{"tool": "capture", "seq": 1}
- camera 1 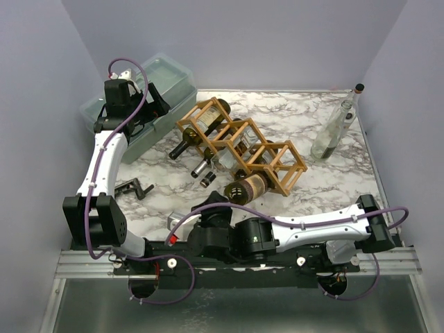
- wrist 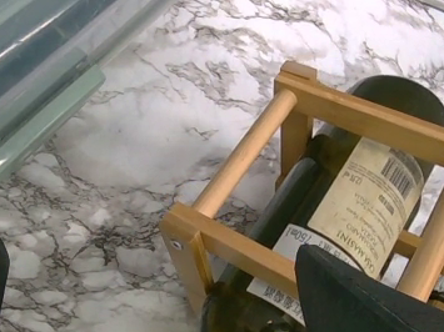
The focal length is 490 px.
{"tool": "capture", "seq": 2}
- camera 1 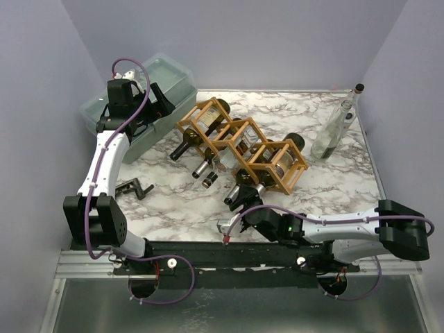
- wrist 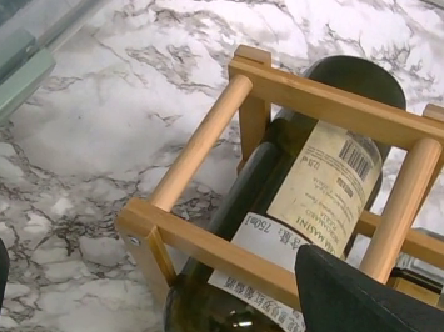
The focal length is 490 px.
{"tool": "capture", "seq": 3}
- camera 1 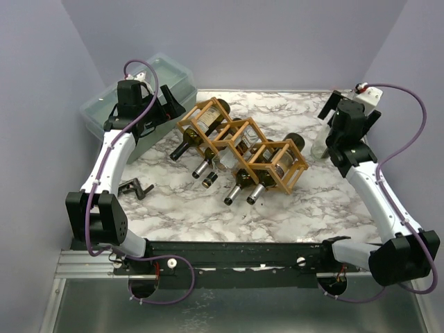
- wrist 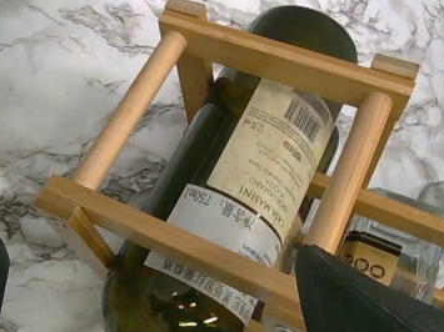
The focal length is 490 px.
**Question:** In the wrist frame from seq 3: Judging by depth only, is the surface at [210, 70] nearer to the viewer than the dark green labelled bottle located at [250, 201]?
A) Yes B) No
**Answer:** B)

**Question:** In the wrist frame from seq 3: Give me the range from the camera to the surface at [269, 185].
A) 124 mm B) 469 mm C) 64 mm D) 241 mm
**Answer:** D)

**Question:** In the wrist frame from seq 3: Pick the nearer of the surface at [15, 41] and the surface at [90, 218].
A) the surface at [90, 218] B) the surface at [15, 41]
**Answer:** A)

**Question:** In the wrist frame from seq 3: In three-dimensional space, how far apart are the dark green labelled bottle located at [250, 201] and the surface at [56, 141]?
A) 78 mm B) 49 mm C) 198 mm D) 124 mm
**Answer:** C)

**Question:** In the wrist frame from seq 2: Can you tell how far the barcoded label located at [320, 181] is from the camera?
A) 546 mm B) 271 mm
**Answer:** B)

